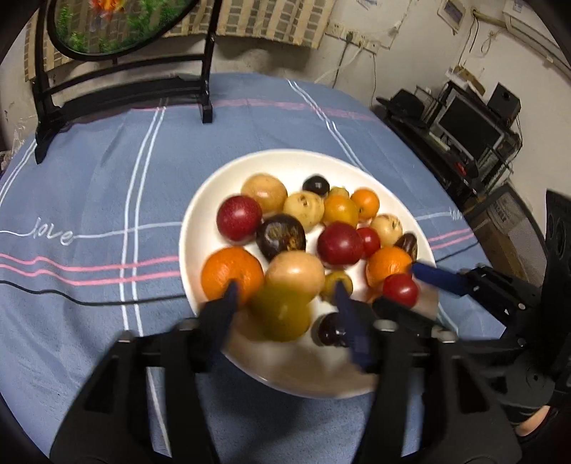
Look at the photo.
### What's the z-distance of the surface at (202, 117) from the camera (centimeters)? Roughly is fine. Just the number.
31

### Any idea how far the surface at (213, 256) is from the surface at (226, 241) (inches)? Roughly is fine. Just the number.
2

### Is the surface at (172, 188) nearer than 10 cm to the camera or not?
No.

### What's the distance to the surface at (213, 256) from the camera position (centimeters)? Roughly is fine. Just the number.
14

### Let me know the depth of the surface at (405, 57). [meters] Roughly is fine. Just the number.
0.87

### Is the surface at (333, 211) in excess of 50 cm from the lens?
No.

